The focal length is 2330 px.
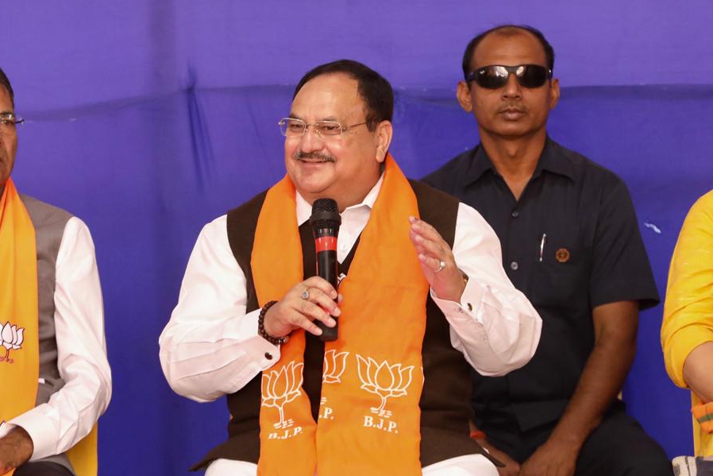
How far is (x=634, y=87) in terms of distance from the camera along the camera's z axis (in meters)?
10.1

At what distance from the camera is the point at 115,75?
10.0 metres

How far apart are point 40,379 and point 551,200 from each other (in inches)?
89.8

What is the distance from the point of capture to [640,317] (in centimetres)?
1004

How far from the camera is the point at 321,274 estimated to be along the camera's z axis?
21.2 ft

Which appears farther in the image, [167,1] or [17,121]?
[167,1]

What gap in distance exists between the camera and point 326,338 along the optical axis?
6361 mm

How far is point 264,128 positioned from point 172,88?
43cm

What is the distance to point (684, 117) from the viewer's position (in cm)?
1011

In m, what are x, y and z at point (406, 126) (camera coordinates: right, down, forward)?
(0.22, -0.48, 10.12)

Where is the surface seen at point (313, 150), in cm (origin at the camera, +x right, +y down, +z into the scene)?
(-13, -27, 723)

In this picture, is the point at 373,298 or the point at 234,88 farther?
the point at 234,88

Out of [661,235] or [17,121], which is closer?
[17,121]

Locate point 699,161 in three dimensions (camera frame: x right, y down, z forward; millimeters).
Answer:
(1484, -330, 10115)

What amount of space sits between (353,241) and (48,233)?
108 cm

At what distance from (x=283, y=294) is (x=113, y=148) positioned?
3.14 metres

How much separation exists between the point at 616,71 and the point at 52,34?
2.44 m

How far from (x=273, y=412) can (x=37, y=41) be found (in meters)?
3.55

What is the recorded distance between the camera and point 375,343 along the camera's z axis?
6.98m

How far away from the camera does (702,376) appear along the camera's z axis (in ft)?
22.9

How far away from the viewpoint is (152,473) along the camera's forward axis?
10.0 m
